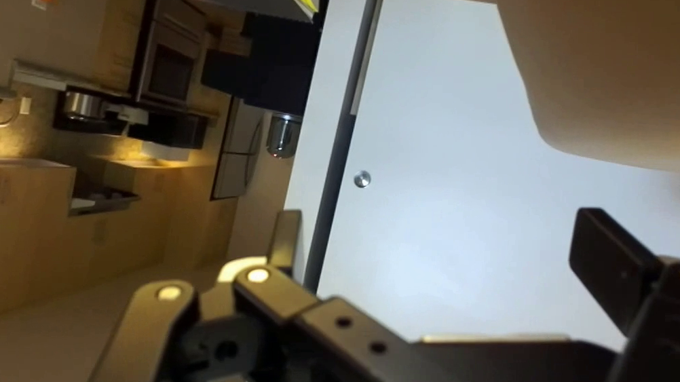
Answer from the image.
Using depth, how far is the surface at (270, 83) from the surface at (344, 207)?
A. 0.96 metres
B. 0.31 metres
C. 0.54 metres
Answer: C. 0.54 metres
is the surface at (58, 212) more distant from the lens than the surface at (658, 197)
A. No
B. Yes
Answer: B. Yes
which of the surface at (197, 174) and the surface at (344, 207) does the camera see from farther away
A. the surface at (344, 207)
B. the surface at (197, 174)
Answer: B. the surface at (197, 174)
Estimate the real-world distance between the surface at (58, 212) and the surface at (197, 174).
A. 2.09 metres
B. 0.96 metres
C. 0.65 metres
D. 1.41 metres
Answer: D. 1.41 metres
Verify: the surface at (122, 226) has smaller depth from the camera than the surface at (270, 83).
A. Yes
B. No
Answer: B. No
Report the point-to-point distance between the surface at (122, 226) and the surface at (130, 101).
A. 1.05 metres
B. 2.28 metres
Answer: A. 1.05 metres
distance camera the surface at (130, 101)
A. 6.19 metres
B. 2.61 metres
C. 4.02 metres
D. 9.54 metres
Answer: C. 4.02 metres
